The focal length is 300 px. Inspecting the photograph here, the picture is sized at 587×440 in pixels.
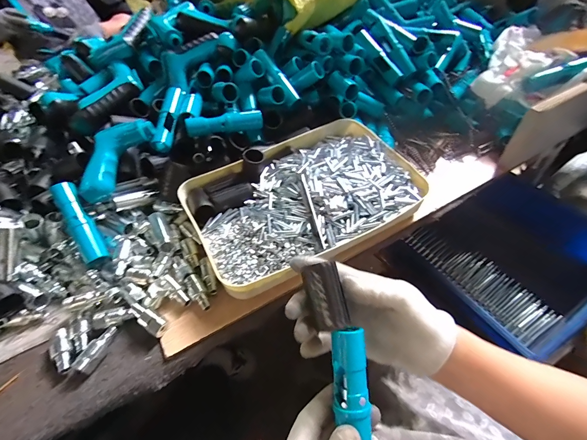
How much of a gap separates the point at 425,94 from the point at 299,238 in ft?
1.238

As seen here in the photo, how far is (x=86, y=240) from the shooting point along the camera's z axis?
0.401 m

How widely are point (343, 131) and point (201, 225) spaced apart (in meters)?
0.307

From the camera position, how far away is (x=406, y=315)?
0.265 metres

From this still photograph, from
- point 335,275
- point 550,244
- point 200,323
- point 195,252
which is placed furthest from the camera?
point 550,244

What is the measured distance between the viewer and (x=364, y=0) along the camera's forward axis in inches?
24.21

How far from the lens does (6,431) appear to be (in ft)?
1.015

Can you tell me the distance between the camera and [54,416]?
0.315m

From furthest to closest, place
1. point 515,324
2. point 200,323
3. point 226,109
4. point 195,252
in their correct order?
point 515,324 → point 226,109 → point 195,252 → point 200,323

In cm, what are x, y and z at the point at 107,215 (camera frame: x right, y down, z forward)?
(-27.7, -0.7, 44.3)

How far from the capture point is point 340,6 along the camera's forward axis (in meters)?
0.602

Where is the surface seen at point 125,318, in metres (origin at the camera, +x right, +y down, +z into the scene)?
(-0.210, 0.123, 0.370)

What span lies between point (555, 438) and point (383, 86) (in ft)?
1.833

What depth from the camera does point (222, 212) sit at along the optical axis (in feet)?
1.449

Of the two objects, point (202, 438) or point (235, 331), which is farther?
point (202, 438)

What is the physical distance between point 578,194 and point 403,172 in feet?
2.408

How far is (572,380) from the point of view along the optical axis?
0.295m

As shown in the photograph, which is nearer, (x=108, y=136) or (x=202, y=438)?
(x=108, y=136)

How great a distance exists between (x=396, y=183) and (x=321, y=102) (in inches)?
8.65

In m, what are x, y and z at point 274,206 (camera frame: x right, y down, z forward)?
(-0.027, -0.019, 0.426)

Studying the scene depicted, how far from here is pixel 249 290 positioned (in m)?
0.350

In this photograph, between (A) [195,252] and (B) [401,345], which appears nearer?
(B) [401,345]

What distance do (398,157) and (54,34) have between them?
131.6 centimetres
